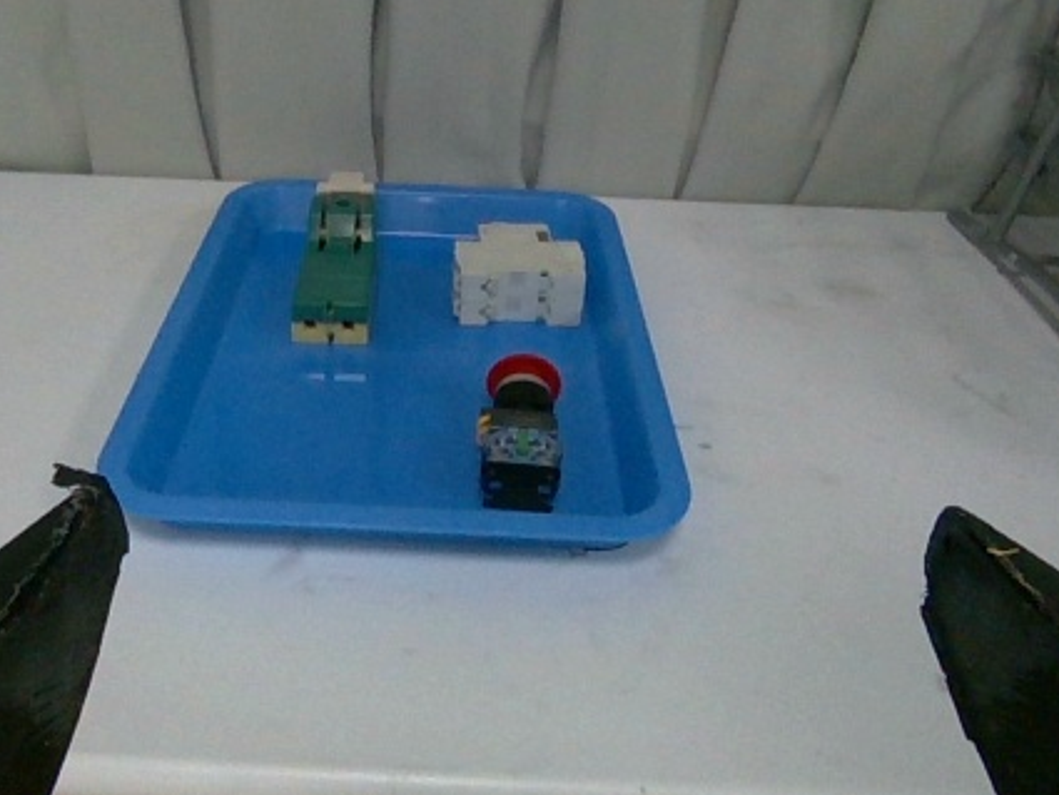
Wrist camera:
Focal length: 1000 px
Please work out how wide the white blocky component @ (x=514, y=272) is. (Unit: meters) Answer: 0.076 meters
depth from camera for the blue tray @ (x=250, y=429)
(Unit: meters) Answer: 0.511 meters
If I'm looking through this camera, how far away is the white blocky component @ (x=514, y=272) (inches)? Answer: 22.8 inches
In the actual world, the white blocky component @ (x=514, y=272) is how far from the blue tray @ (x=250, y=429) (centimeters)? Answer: 17.8 centimeters
